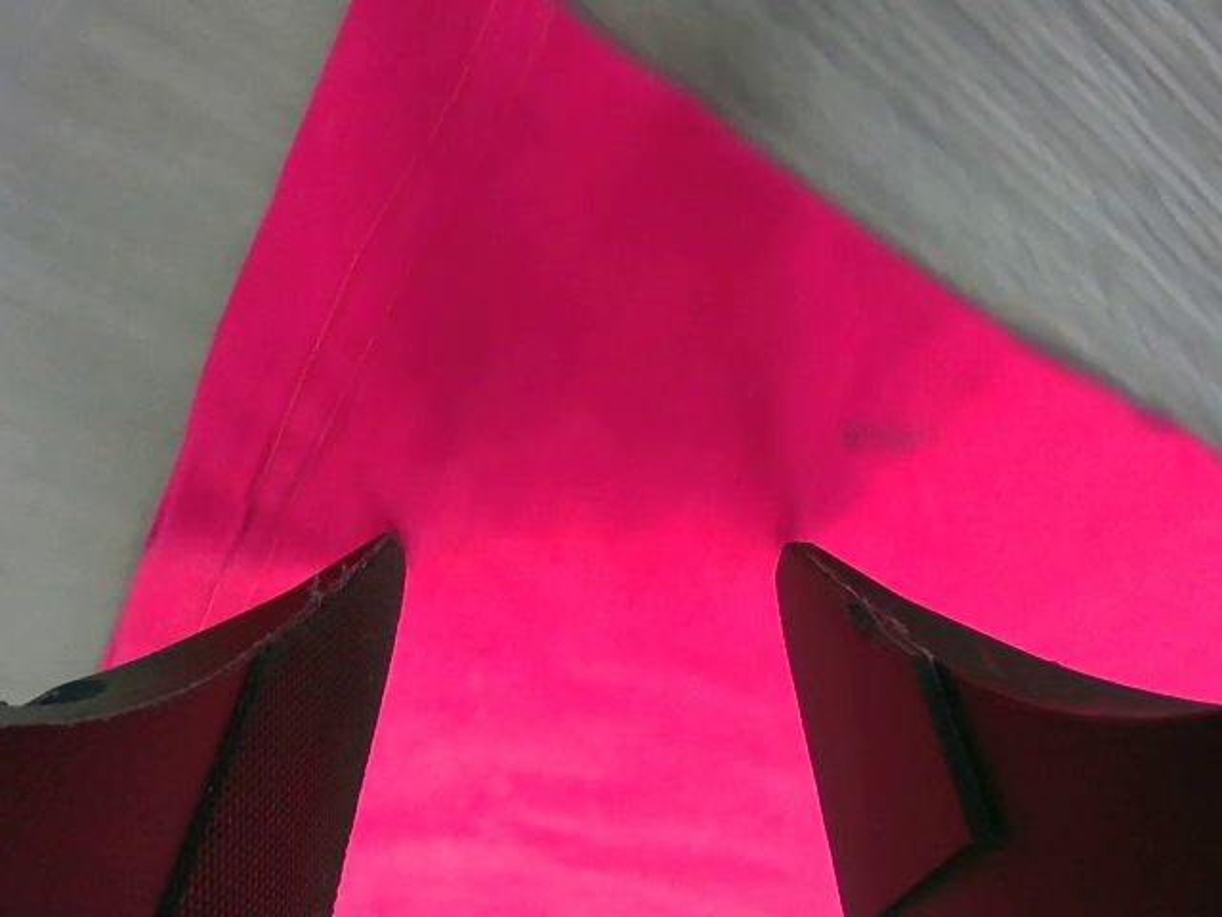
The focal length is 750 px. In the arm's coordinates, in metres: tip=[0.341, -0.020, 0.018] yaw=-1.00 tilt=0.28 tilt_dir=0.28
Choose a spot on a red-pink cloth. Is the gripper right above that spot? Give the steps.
Red-pink cloth: pixel (541, 333)
Spot straight below the gripper: (593, 533)
Error right in the image: about -0.009 m
Error up in the image: about 0.046 m
Image right, in the arm's axes = (cos(yaw), sin(yaw)) = (cos(-1.00), sin(-1.00)) = (0.540, -0.841)
Image up, in the arm's axes = (-sin(yaw), cos(yaw)) = (0.841, 0.540)
Move = error right * image right + error up * image up = -0.009 * (0.540, -0.841) + 0.046 * (0.841, 0.540) = (0.034, 0.032) m
Target = tip + move = (0.341, -0.020) + (0.034, 0.032) = (0.375, 0.012) m
Distance to move = sqrt(0.034^2 + 0.032^2) = 0.047 m
Lined up (within 0.02 m)? 0.047 >= 0.02, so no
